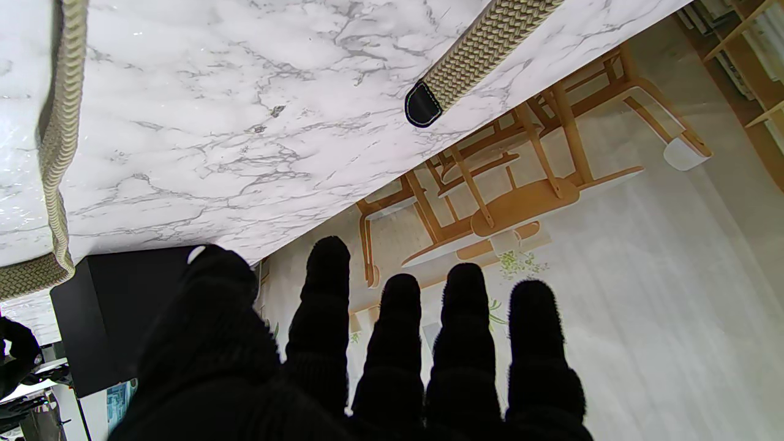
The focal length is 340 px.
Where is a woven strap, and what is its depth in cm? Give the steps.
Position in the image: (493, 45)
Opposite edges: (462, 35), (494, 68)
Size in the image = √((494 - 462)² + (68 - 35)²) = 46 px
True size ≈ 3.2 cm
Depth = focal length · true size / size in the image = 340 · 3.2 / 46 = 23.7 cm
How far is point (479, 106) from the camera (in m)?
0.369
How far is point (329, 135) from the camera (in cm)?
30.9
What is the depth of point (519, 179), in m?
0.582
